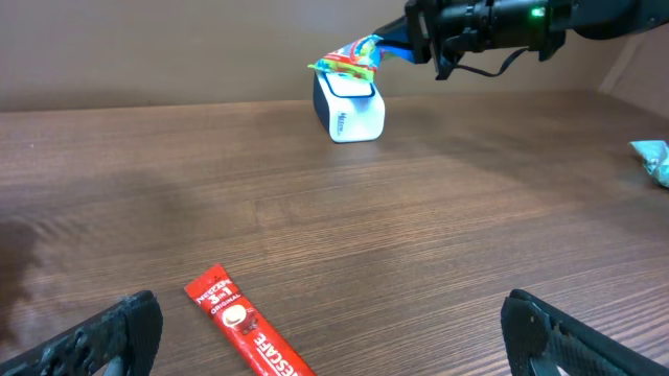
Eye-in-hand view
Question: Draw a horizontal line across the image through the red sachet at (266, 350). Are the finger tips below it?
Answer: No.

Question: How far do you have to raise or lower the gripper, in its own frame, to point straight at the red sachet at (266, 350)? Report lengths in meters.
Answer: You'd move 0.136 m down.

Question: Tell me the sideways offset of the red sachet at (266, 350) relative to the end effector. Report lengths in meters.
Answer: 0.048 m left, roughly.

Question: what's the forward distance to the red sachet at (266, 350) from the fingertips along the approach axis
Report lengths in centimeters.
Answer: Approx. 9.3 cm.

